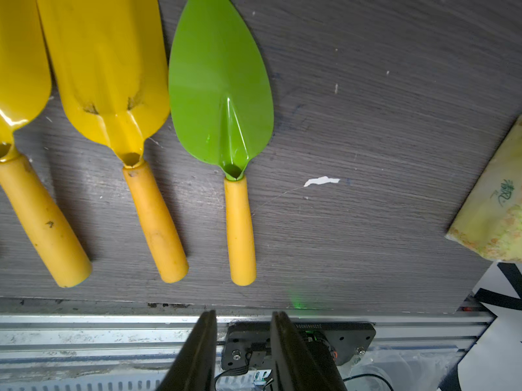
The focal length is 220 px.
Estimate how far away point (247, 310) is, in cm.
25.2
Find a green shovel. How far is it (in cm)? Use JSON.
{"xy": [219, 87], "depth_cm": 14.2}
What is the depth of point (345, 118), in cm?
17.8
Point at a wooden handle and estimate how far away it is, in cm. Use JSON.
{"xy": [56, 243], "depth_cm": 15.5}
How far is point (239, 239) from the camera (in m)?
0.180
